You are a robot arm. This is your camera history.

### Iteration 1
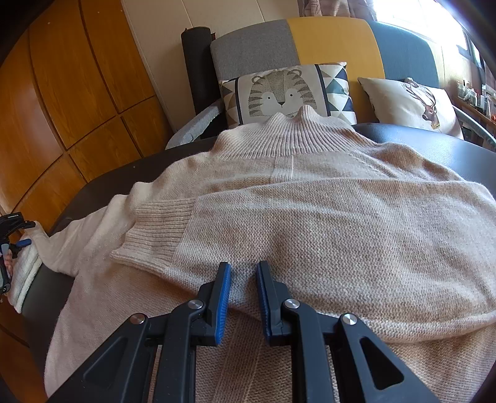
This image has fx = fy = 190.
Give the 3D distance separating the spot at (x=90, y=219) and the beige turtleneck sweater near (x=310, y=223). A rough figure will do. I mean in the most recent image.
37 cm

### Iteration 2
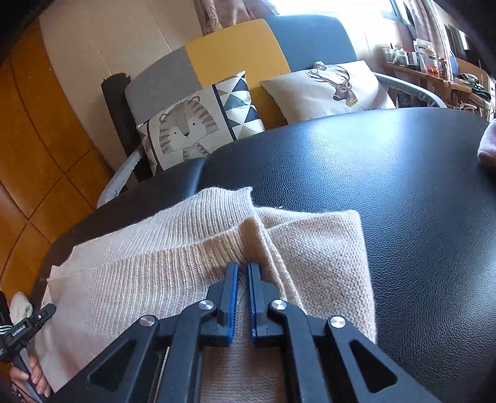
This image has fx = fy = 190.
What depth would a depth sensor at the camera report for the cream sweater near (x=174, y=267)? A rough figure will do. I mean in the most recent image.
14 cm
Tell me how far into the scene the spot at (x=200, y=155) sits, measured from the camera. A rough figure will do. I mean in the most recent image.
68 cm
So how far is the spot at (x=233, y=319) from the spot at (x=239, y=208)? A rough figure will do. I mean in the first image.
9 cm
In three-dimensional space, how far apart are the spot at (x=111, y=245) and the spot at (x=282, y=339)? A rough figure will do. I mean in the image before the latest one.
23 cm
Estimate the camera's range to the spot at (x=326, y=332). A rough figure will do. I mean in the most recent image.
6 cm
